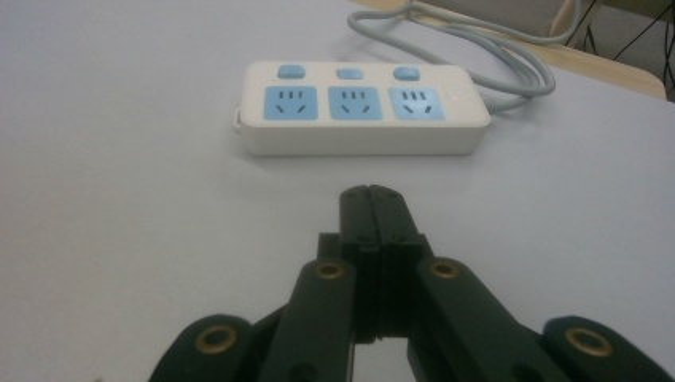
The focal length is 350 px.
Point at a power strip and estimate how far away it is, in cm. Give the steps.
Pixel: (362, 107)
Endpoints: (241, 109), (484, 109)
Size in the image = 484 - 241 = 243 px
Actual size: about 16.4 cm
Depth = focal length * actual size / size in the image = 350 * 16.4 / 243 = 23.6 cm
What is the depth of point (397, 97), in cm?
23.7
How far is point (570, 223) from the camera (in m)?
0.222
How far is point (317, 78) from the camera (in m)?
0.244
